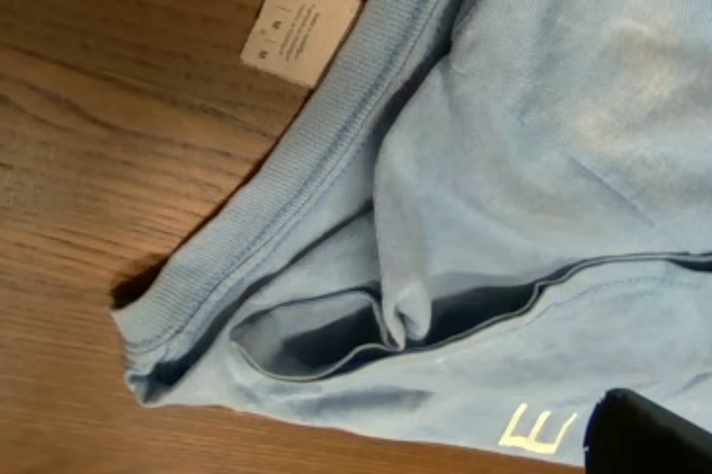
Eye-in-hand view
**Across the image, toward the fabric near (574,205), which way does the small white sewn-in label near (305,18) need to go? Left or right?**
Right.

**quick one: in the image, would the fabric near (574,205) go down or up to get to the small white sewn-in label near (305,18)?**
Up.

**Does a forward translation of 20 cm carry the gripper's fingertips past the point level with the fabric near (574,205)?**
Yes.

